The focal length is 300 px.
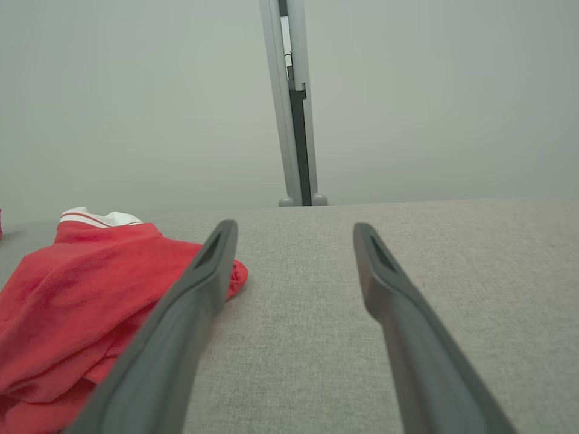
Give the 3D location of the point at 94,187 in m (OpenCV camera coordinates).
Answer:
(-0.508, -0.078, 0.781)

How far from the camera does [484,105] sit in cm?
57.2

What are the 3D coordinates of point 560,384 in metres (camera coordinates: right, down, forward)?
(0.156, 0.097, 0.160)

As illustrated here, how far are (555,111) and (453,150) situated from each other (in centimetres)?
19.9

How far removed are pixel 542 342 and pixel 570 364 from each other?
0.02 metres

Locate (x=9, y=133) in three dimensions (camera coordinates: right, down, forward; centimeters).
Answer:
(-70.5, -21.0, 73.6)

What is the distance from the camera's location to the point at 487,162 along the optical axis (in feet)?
2.04

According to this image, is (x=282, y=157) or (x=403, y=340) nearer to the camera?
(x=403, y=340)

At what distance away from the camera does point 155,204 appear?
782mm

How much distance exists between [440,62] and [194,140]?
0.54 metres

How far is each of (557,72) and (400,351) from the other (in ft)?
2.40

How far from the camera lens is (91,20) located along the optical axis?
0.59 metres

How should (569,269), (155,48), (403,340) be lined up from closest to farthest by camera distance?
(403,340), (569,269), (155,48)

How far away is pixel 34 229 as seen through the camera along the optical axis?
0.47 metres

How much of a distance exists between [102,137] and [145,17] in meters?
0.29

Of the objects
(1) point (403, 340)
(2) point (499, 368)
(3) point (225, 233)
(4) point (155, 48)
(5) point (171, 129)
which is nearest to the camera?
(1) point (403, 340)

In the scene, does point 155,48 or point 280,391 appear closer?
point 280,391

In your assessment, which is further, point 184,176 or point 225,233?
point 184,176

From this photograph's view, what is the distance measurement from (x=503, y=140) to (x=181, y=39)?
692 mm

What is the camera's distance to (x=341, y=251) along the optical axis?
29.9 centimetres

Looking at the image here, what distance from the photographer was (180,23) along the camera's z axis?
22.76 inches

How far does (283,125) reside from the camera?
2.131 ft

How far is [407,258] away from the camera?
27.3 cm
